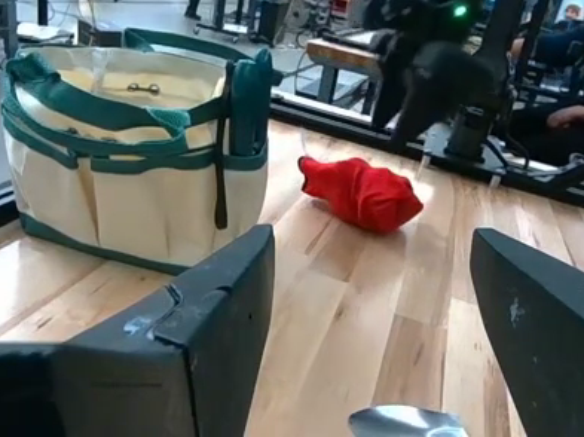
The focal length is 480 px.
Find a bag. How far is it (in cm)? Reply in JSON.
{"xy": [138, 179], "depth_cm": 33.2}
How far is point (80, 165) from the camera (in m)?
0.330
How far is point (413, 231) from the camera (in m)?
0.549
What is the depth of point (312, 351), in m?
0.338
